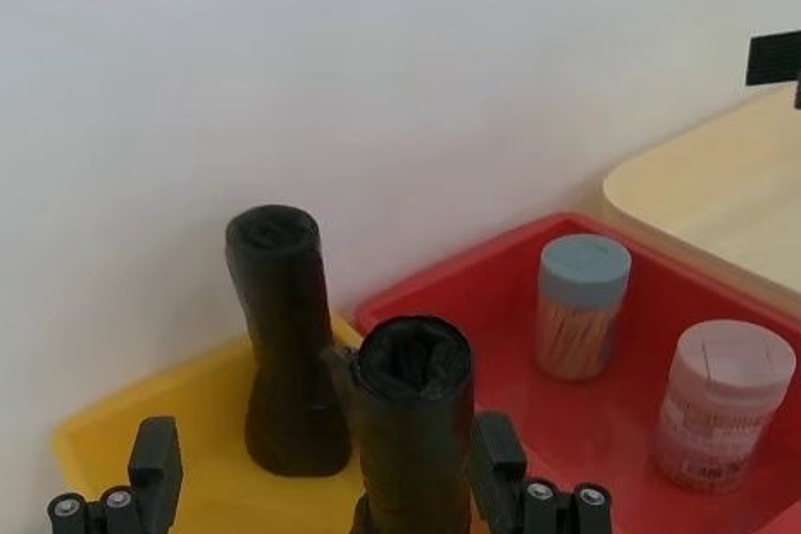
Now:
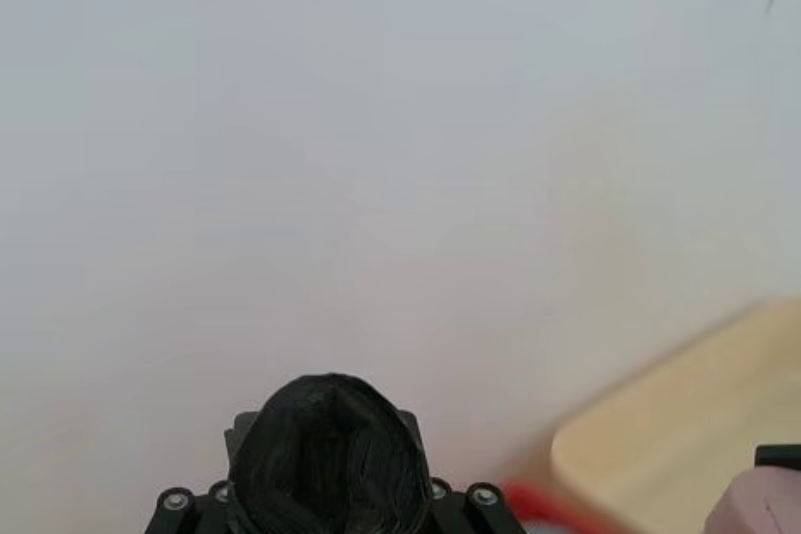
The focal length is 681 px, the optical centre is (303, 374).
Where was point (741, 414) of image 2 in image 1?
[794, 179]
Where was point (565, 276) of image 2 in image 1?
[629, 12]
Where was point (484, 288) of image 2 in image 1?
[549, 15]
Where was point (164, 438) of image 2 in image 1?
[263, 123]
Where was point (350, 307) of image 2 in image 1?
[425, 17]
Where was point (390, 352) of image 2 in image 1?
[458, 69]
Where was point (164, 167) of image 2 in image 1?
out of view
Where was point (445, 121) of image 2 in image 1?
out of view
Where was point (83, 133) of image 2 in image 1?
out of view
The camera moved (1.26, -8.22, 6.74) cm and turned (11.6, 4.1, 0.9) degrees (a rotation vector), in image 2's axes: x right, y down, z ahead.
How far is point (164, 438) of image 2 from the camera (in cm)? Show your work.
Same point in image 1: (263, 123)
Lens distortion: small
Without the rotation = (263, 123) rotated by (-11.6, -4.1, -0.9) degrees = (214, 271)
Shift in y = 271 - 438 = -167 px
Pixels from centre = 271 - 374 = -103 px
Depth = (focal length * move down - pixels from centre * move ahead) / shift = (681 * (-8.22) - (-103) * 6.74) / (-167) = (-5597.82 - (-694.22)) / (-167) = -4903.6 / (-167) = 29.4 cm
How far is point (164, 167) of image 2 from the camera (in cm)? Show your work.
Same point in image 1: out of view, so can't triangulate
Depth by eye: about 24.9 cm
